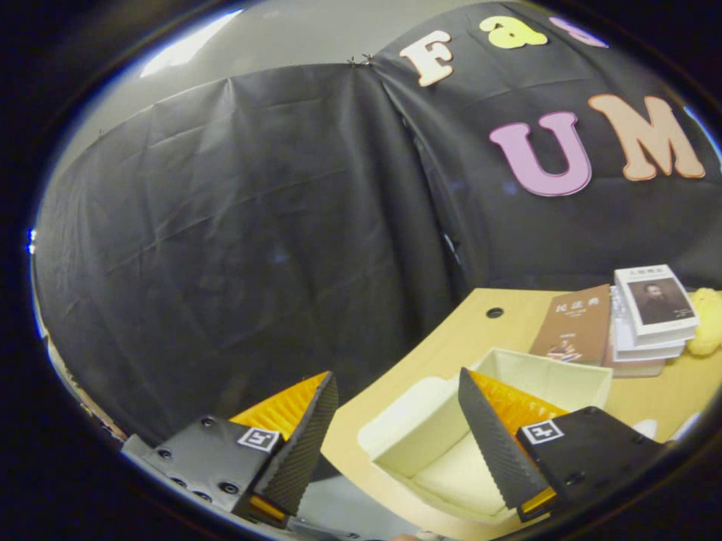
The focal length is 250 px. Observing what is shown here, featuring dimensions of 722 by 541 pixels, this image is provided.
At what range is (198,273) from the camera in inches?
25.74

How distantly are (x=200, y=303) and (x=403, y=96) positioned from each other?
138.0 cm

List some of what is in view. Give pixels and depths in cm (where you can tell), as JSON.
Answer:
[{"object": "cream storage box", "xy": [438, 444], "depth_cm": 27.5}, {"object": "wooden table", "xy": [453, 338]}, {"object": "brown book", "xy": [576, 322], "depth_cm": 36.7}, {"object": "yellow plush toy", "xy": [708, 318]}]

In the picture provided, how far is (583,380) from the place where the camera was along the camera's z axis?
0.185m

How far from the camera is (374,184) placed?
3.123 feet

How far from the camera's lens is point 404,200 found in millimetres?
998

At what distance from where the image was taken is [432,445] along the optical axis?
0.269 metres

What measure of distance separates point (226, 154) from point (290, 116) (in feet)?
1.094

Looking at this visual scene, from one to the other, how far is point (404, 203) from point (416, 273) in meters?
0.347

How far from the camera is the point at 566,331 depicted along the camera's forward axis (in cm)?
36.9

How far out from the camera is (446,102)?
2.663 feet

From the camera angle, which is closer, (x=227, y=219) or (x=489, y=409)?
(x=489, y=409)

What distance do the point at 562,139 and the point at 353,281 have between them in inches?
37.94

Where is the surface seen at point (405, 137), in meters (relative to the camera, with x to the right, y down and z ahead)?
(0.184, -0.734, 1.003)

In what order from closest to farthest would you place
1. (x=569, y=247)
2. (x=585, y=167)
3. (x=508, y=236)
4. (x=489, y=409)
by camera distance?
(x=489, y=409), (x=585, y=167), (x=569, y=247), (x=508, y=236)

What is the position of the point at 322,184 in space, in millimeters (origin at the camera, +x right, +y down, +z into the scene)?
(-153, -366, 864)

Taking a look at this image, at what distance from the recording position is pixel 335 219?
2.889 ft

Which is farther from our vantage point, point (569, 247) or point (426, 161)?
point (426, 161)
